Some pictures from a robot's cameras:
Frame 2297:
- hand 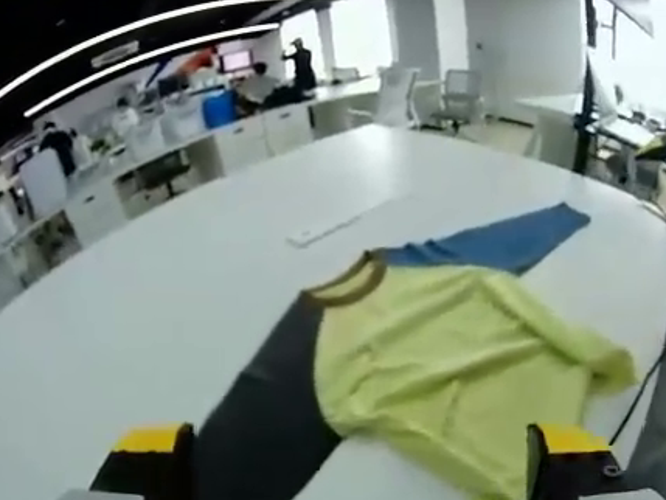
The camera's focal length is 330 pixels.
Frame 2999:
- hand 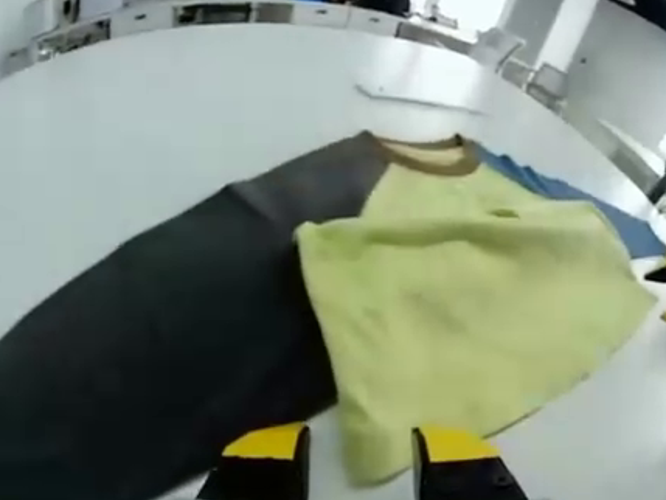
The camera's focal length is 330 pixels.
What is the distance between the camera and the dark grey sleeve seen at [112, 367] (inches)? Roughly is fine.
The camera is separated from the dark grey sleeve seen at [112, 367] by 5 inches.
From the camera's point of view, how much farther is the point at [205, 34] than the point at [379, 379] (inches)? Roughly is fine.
The difference in camera distance, the point at [205, 34] minus the point at [379, 379], is 18 inches.
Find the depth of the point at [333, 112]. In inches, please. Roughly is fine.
The camera's distance to the point at [333, 112] comes out to 13 inches.
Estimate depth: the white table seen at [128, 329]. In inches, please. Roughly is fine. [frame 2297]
The distance from the camera to the white table seen at [128, 329] is 18 inches.
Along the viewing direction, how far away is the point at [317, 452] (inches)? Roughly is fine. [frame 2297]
The camera is separated from the point at [317, 452] by 10 inches.
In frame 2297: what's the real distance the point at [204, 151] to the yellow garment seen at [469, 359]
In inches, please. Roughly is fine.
The point at [204, 151] and the yellow garment seen at [469, 359] sit about 104 inches from each other.
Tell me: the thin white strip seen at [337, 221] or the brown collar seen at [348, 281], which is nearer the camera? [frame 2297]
Measured from the camera, the closer of the thin white strip seen at [337, 221] and the brown collar seen at [348, 281] is the brown collar.
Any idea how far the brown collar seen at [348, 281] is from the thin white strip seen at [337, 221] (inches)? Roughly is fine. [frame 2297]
The distance of the brown collar seen at [348, 281] from the thin white strip seen at [337, 221] is about 8 inches.
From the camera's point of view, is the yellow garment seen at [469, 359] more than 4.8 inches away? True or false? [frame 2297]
true
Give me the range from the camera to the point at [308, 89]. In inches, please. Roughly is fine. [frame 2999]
The point at [308, 89] has a depth from the camera of 15 inches.
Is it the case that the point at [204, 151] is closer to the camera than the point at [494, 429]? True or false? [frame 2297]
false
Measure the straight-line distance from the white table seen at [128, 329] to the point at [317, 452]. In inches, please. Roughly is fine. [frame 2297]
The real-world distance between the white table seen at [128, 329] and the point at [317, 452] is approximately 15 inches.
